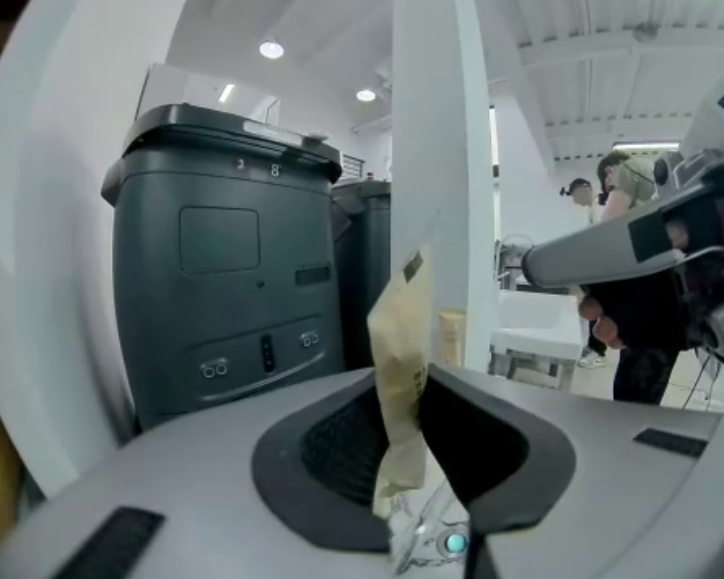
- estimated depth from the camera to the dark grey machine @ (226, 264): 46.0 centimetres
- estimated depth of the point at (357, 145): 641.1 centimetres
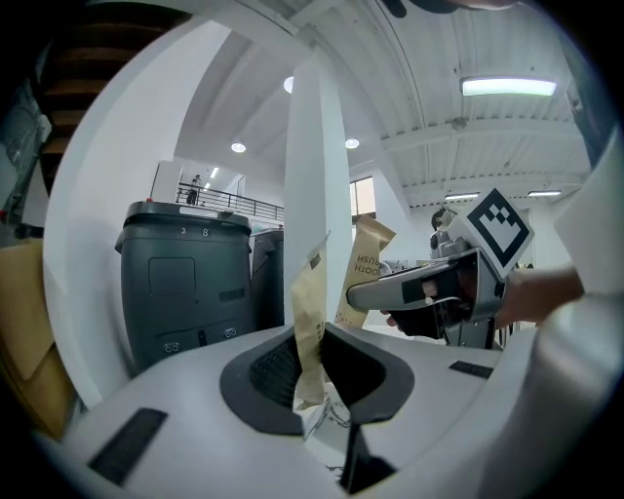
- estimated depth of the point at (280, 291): 88.3 centimetres
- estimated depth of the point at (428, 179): 262.2 centimetres
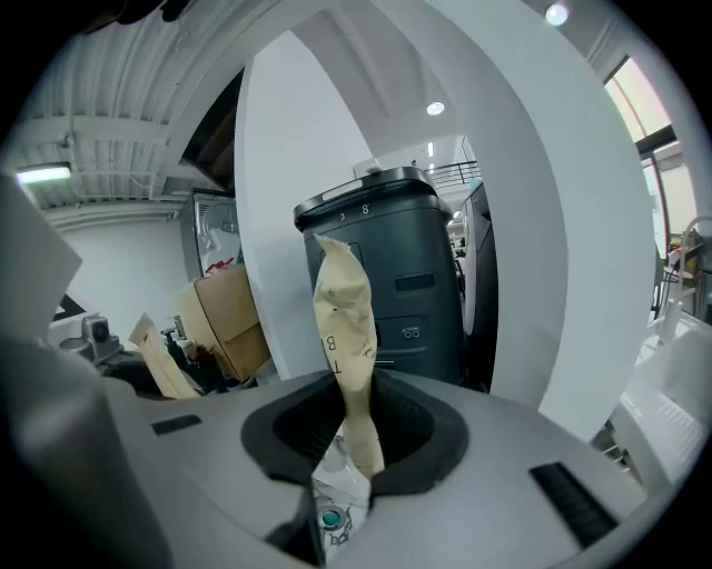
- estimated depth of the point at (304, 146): 89.7 centimetres
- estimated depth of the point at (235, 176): 56.8 centimetres
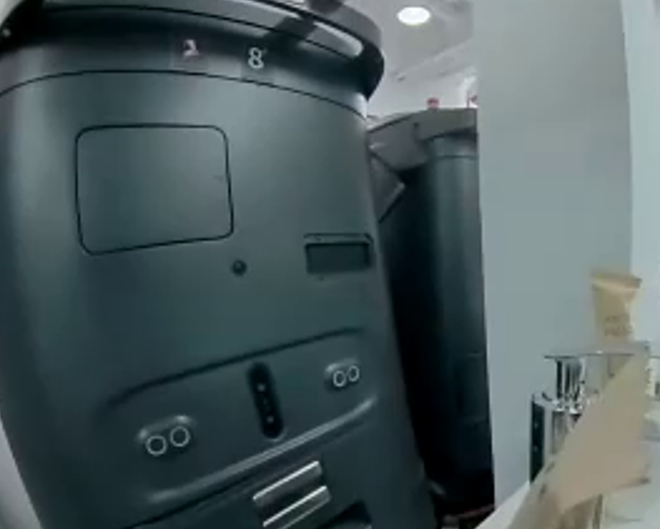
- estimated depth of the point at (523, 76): 50.0 centimetres
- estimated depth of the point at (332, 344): 51.5 centimetres
